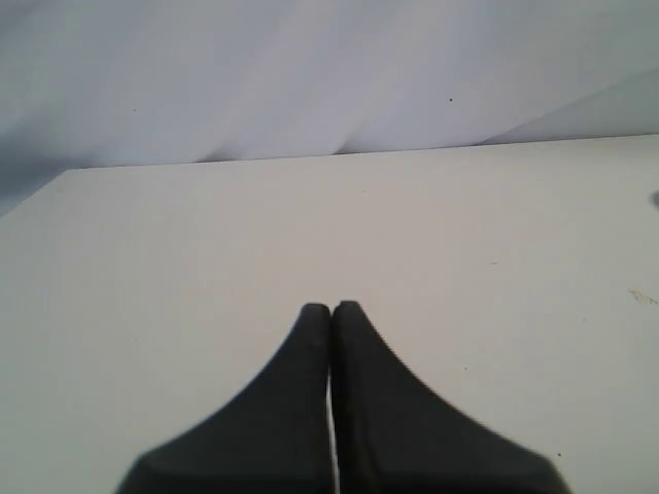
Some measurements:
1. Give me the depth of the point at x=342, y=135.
It's 70.7 centimeters away.
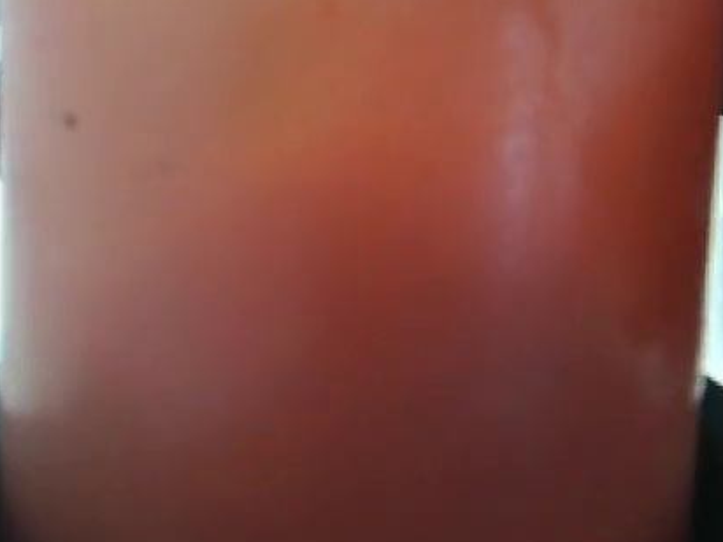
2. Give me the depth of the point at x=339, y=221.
It's 6.6 centimeters away.
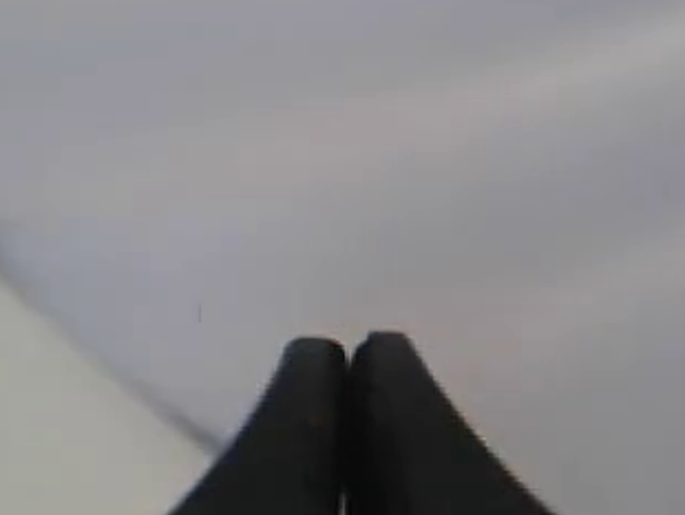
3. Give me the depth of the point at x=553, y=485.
It's 75.8 centimeters away.
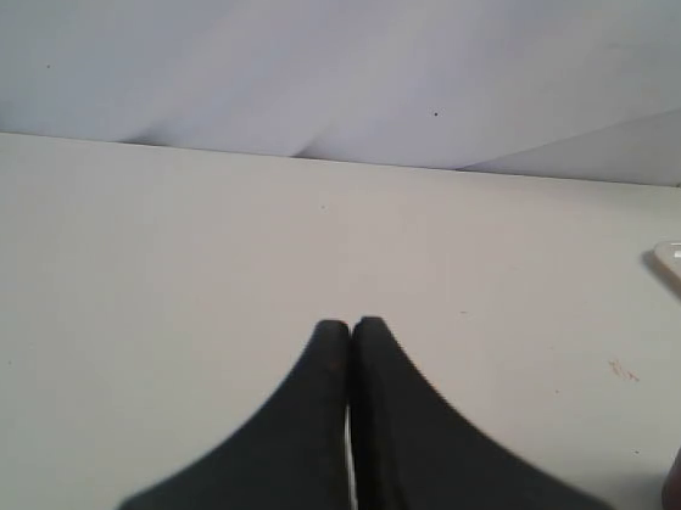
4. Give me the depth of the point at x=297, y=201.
It's 61.2 centimeters away.
